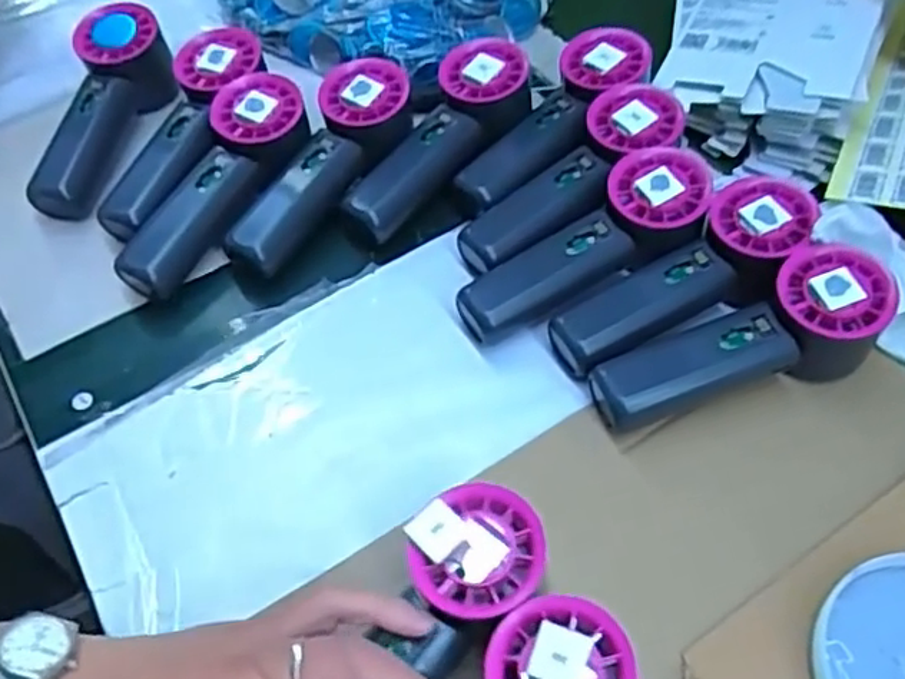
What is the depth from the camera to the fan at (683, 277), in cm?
45.0
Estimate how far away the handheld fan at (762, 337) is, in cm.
42.5
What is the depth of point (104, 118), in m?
0.52
